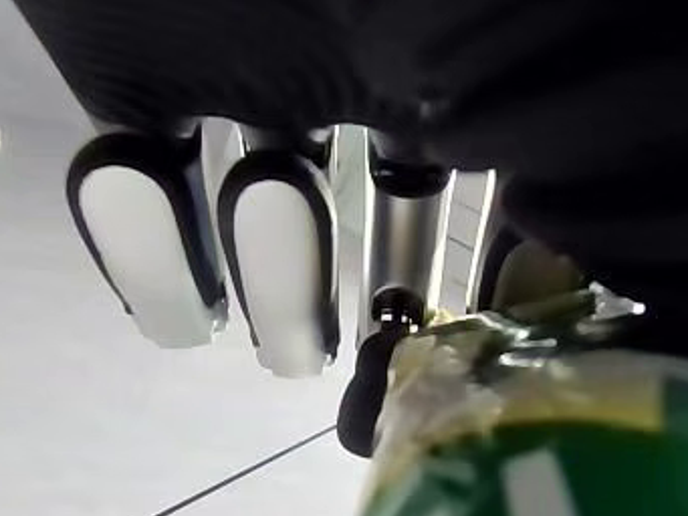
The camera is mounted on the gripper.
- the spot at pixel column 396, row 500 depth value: 72 mm
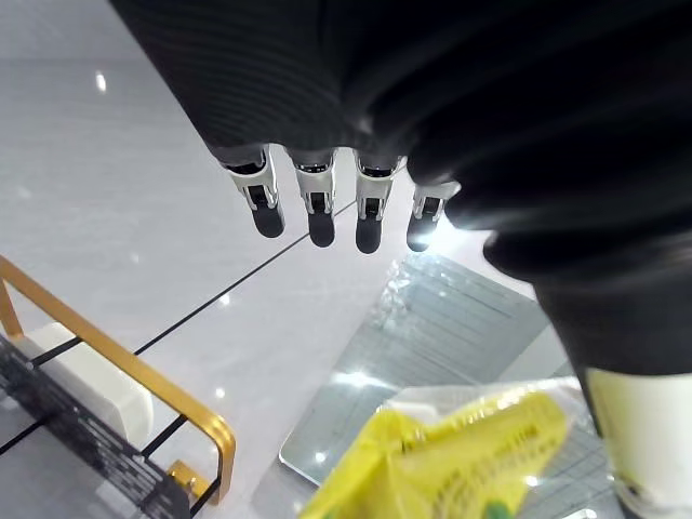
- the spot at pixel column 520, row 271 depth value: 77 mm
